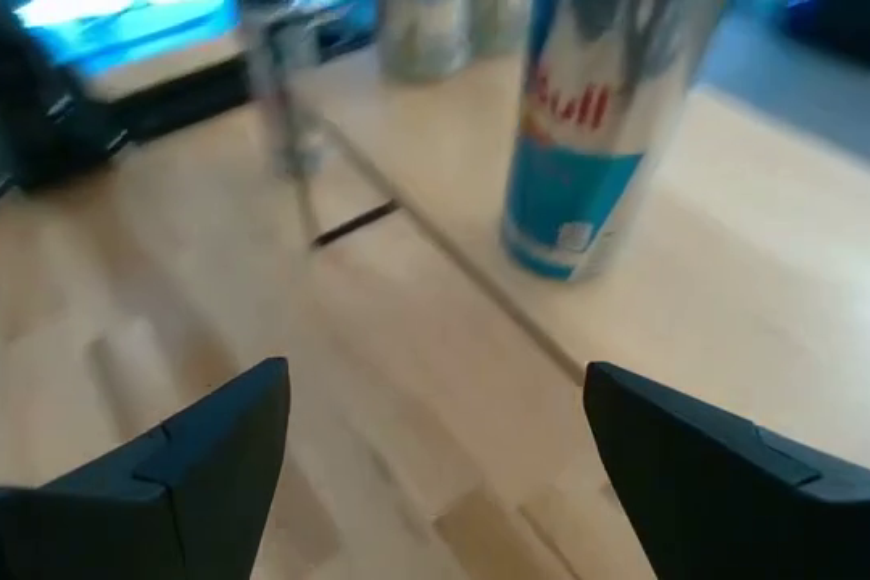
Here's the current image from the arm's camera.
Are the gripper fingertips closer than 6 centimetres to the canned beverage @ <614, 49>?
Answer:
no
